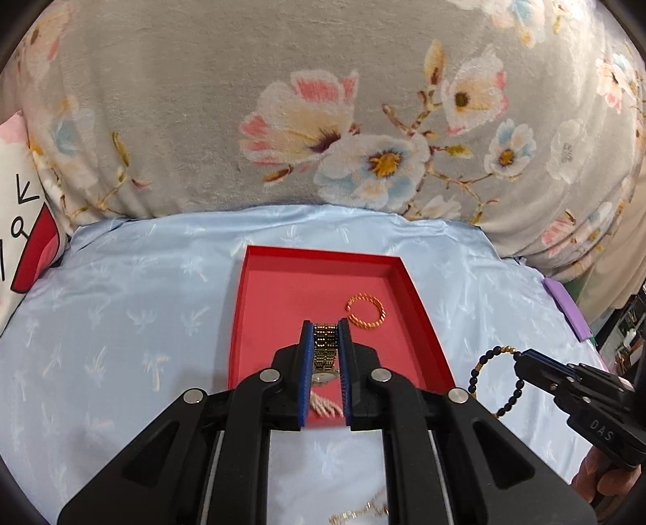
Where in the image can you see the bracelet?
[484, 364]

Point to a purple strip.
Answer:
(568, 311)

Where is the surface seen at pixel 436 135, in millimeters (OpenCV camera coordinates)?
(213, -238, 395)

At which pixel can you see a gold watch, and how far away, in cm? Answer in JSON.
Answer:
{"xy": [325, 352], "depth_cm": 12.5}

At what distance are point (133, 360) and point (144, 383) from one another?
0.036 m

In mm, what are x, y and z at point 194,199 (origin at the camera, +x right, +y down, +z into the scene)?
(-242, -118, 419)

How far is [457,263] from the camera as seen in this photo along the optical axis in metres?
0.467

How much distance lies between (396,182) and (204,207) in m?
0.386

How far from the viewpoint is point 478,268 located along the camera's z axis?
1.694 feet

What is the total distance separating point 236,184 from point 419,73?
37.1 centimetres

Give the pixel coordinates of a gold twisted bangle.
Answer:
(364,312)

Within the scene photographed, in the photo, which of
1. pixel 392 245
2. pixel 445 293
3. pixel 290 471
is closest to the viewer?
pixel 290 471

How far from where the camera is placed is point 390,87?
0.316 m

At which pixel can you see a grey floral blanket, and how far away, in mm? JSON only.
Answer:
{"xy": [284, 118], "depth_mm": 342}

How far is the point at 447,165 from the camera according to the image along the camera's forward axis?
0.455 metres

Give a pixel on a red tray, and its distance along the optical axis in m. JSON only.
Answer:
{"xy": [280, 290], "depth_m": 0.363}

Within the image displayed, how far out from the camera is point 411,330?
34.0 cm

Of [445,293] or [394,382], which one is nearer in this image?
[394,382]

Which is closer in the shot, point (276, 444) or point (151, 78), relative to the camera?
point (276, 444)

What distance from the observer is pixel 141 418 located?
17.6cm

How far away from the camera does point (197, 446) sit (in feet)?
0.165

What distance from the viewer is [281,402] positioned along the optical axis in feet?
0.235

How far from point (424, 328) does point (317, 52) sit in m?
0.412
